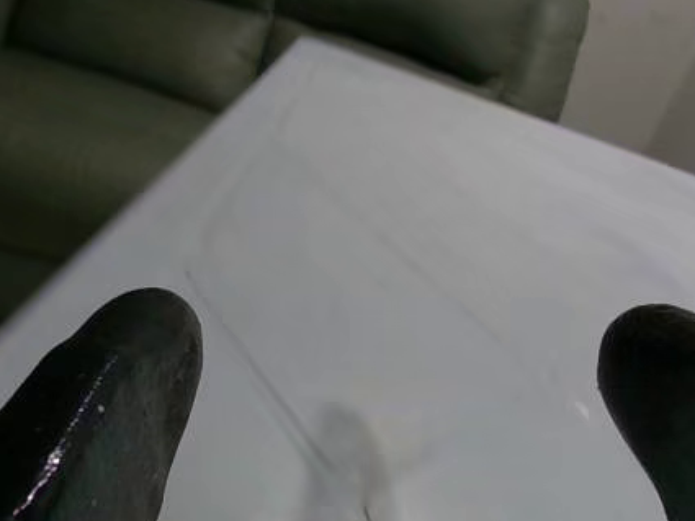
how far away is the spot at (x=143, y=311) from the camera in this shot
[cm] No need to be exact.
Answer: 9 centimetres
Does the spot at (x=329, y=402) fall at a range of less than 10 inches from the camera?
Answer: Yep
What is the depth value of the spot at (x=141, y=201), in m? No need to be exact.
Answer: 0.28 metres
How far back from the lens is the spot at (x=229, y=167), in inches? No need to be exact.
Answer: 13 inches
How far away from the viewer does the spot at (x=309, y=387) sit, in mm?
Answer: 205 millimetres
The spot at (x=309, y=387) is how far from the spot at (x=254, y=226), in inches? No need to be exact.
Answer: 4 inches
